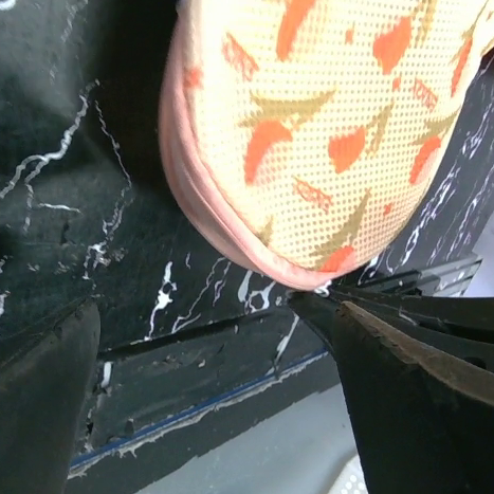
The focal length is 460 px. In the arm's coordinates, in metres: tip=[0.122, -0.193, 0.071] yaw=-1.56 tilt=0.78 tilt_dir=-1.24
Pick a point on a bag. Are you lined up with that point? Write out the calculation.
Bag: pixel (317, 80)
Where the gripper would land if it went straight down: (112, 232)
Gap right in the image ≈ 0.067 m
Gap up in the image ≈ 0.055 m
Image right, in the arm's axes = (cos(yaw), sin(yaw)) = (cos(-1.56), sin(-1.56)) = (0.011, -1.000)
Image up, in the arm's axes = (-sin(yaw), cos(yaw)) = (1.000, 0.011)
Move = gap right × image right + gap up × image up = 0.067 × (0.011, -1.000) + 0.055 × (1.000, 0.011) = (0.056, -0.066) m
Goal = tip + move = (0.122, -0.193) + (0.056, -0.066) = (0.178, -0.259) m
Length of the move = √(0.056² + (-0.066)²) = 0.087 m
Lined up (within 0.02 m)? 0.087 ≥ 0.02, so no
